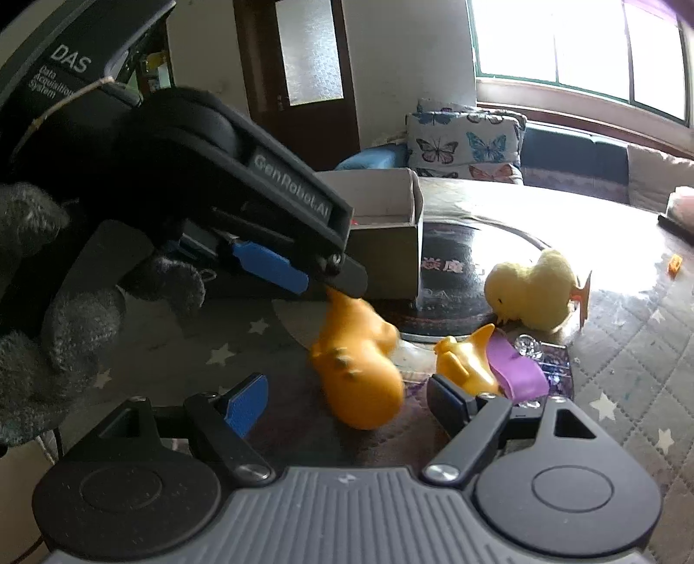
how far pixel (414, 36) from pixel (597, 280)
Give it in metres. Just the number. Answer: 2.04
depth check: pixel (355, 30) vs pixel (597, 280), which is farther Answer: pixel (355, 30)
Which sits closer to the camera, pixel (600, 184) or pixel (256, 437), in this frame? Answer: pixel (256, 437)
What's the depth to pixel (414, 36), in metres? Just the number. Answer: 1.47
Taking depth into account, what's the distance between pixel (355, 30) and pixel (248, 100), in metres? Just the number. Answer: 1.05
